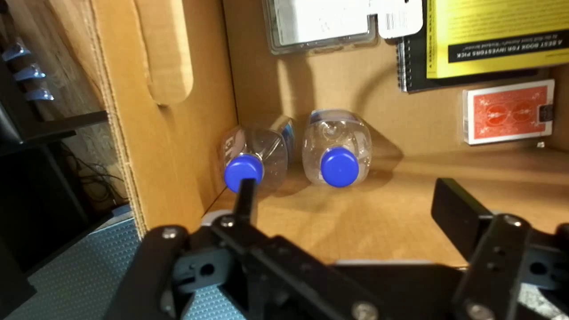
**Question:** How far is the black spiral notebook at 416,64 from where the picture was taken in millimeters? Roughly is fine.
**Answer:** Approximately 387 millimeters.

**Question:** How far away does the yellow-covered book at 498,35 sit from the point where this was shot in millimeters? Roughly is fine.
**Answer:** About 344 millimeters.

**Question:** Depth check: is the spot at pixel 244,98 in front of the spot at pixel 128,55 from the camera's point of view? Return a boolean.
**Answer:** False

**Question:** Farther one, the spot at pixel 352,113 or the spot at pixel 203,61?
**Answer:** The spot at pixel 352,113 lies farther out.

